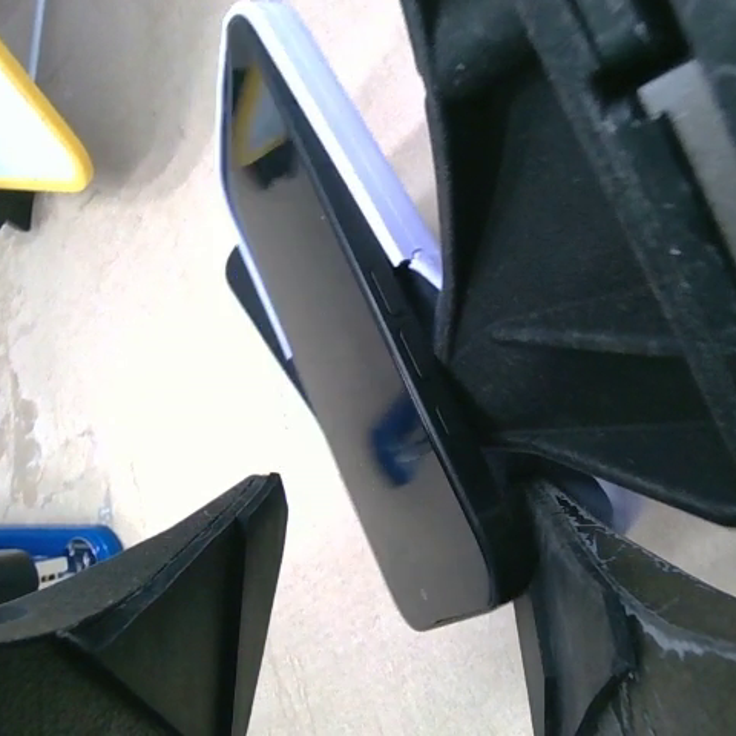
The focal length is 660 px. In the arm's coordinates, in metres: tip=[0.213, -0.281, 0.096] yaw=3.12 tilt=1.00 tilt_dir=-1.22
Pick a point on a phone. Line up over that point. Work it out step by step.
Phone: pixel (446, 522)
Going straight down, the gripper lands at: (396, 485)
Offset right in the picture ~ 0.020 m
Offset up in the picture ~ -0.005 m
Picture right, in the arm's axes = (cos(yaw), sin(yaw)) = (cos(3.12), sin(3.12)) = (-1.000, 0.022)
Picture up, in the arm's axes = (-sin(yaw), cos(yaw)) = (-0.022, -1.000)
Move = offset right * picture right + offset up * picture up = 0.020 * (-1.000, 0.022) + (-0.005) * (-0.022, -1.000) = (-0.020, 0.005) m
New position = tip + move = (0.213, -0.281) + (-0.020, 0.005) = (0.193, -0.276) m
Distance to move = sqrt((-0.020)**2 + 0.005**2) = 0.021 m
Lined up to begin with (within 0.02 m)? 0.021 >= 0.02, so no
